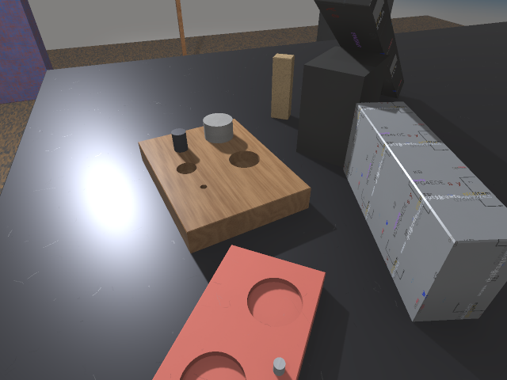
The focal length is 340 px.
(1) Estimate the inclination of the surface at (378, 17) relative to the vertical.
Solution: 1°
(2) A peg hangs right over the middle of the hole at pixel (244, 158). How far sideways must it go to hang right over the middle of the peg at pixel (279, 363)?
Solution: 18.0 cm
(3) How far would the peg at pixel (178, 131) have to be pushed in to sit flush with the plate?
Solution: 1.8 cm
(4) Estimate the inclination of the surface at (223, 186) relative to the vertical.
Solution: 90°
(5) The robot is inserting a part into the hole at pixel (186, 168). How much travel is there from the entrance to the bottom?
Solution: 0.8 cm
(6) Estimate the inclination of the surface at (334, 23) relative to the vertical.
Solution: 55°
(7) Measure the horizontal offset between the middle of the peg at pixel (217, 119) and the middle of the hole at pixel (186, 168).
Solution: 6.1 cm
